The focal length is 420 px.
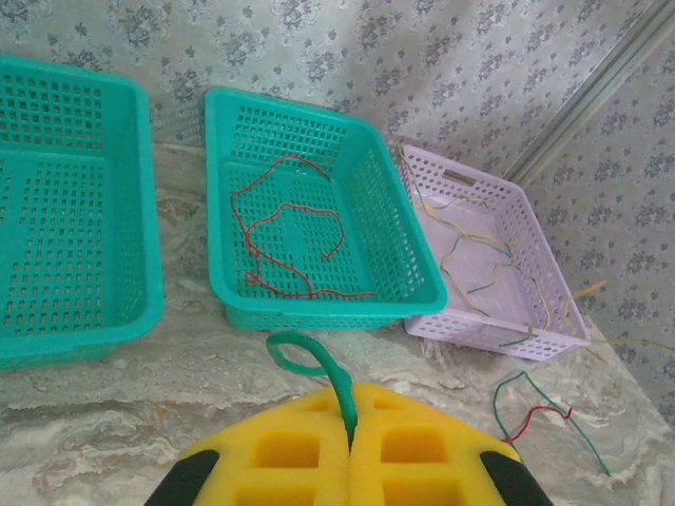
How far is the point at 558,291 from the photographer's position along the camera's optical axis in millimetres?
625

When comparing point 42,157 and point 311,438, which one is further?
point 42,157

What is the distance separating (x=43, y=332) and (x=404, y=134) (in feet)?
1.990

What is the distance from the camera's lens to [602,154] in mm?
791

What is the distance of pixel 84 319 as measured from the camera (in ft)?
1.311

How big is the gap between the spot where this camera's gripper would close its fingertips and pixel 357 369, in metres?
0.408

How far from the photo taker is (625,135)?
2.475 ft

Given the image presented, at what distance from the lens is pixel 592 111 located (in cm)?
79.9

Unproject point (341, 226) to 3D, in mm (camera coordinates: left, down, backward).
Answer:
(2, -42, -628)

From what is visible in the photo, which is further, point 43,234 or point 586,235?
point 586,235

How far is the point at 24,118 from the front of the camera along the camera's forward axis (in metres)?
0.476

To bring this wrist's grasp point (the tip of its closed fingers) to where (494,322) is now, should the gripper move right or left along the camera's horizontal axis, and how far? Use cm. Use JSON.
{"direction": "right", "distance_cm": 18.5}

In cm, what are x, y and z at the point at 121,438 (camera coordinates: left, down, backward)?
(19.1, 16.0, -35.4)

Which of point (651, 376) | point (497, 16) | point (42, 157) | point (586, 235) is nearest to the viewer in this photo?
point (42, 157)

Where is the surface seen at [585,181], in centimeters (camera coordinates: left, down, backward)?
(-48.6, -14.4, -82.1)

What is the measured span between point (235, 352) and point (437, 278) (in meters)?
0.240

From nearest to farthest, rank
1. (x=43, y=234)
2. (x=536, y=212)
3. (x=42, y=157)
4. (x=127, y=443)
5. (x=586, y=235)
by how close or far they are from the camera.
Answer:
1. (x=127, y=443)
2. (x=43, y=234)
3. (x=42, y=157)
4. (x=586, y=235)
5. (x=536, y=212)

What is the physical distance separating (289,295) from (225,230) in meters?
0.122

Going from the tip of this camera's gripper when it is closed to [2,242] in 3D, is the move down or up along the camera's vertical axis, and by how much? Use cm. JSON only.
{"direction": "up", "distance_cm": 4.6}

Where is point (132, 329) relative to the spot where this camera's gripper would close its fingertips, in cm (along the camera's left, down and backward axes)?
(16.0, 2.2, -21.8)

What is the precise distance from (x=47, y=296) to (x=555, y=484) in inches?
23.60

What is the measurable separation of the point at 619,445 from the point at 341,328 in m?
0.432

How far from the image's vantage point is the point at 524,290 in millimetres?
686

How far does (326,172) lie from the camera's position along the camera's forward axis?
68.1cm

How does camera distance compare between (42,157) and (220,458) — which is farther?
(42,157)

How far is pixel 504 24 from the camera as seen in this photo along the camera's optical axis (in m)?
0.627

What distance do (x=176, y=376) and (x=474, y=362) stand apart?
381mm
